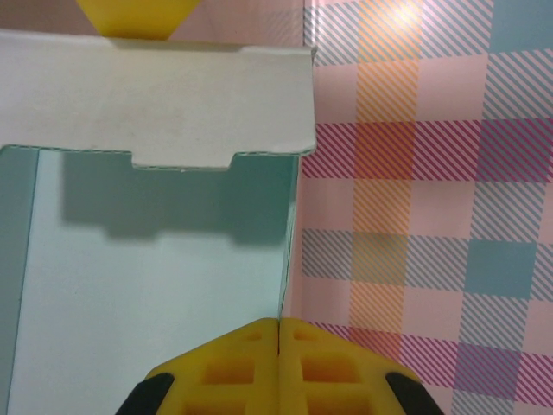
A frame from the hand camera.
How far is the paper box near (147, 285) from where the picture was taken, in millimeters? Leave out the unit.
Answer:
148
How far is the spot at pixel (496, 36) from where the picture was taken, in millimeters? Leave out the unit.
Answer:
455
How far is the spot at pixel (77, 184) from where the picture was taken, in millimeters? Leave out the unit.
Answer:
151
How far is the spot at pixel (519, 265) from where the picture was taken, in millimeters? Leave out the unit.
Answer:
500
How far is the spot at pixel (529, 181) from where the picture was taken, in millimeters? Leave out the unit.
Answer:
475
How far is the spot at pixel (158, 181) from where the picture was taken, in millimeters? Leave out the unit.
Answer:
151
